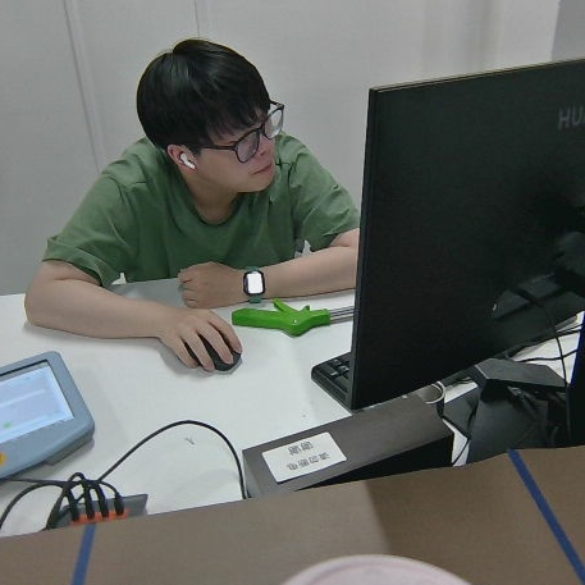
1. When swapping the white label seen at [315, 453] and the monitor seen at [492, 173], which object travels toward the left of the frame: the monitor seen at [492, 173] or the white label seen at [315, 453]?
the monitor
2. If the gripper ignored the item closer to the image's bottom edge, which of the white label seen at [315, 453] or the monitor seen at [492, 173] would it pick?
the monitor
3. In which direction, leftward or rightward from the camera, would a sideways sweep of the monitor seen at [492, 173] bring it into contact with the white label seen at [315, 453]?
leftward
